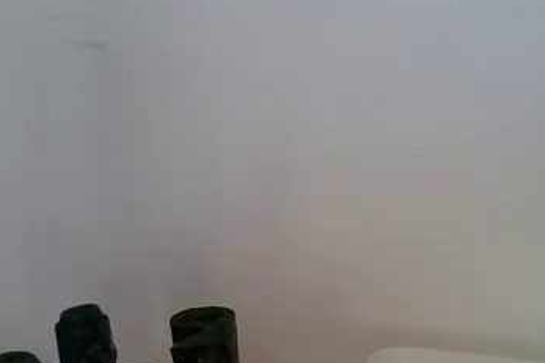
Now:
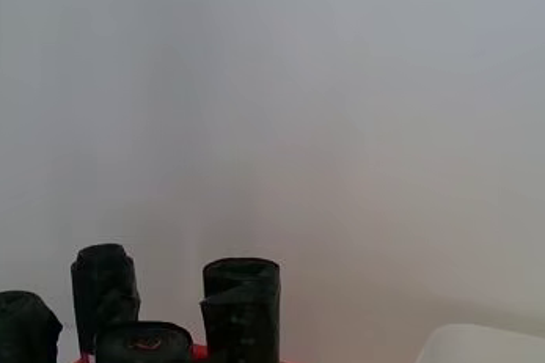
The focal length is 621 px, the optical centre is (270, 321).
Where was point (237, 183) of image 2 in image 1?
[194, 240]
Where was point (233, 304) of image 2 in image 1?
[197, 347]
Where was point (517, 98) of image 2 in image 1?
[421, 155]
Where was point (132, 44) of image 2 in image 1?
[92, 128]
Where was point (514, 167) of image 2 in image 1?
[426, 211]
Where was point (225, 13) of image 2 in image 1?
[171, 98]
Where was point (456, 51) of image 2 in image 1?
[367, 120]
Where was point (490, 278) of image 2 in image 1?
[418, 306]
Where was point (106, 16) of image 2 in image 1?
[67, 105]
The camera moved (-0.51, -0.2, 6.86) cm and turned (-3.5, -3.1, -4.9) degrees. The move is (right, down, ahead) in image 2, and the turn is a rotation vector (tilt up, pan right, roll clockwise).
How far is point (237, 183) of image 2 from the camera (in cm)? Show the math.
In image 1: (194, 240)
Lens distortion: small
Without the rotation = (194, 240) rotated by (3.5, 3.1, 4.9) degrees = (236, 197)
Disparity in y = 197 - 183 = 14 px
Pixels from centre = 197 - 321 = -124 px
Depth = (focal length · move down - pixels from centre · move ahead) / disparity = (621 · (-0.2) - (-124) · 6.86) / 14 = (-124.2 - (-850.64)) / 14 = 726.44 / 14 = 51.9 cm
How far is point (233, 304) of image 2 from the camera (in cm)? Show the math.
In image 1: (197, 347)
Lens distortion: small
Without the rotation = (197, 347) rotated by (3.5, 3.1, 4.9) degrees = (231, 304)
Disparity in x = 231 - 233 = -2 px, too small to triangulate
Estimated depth ≈ 36.2 cm
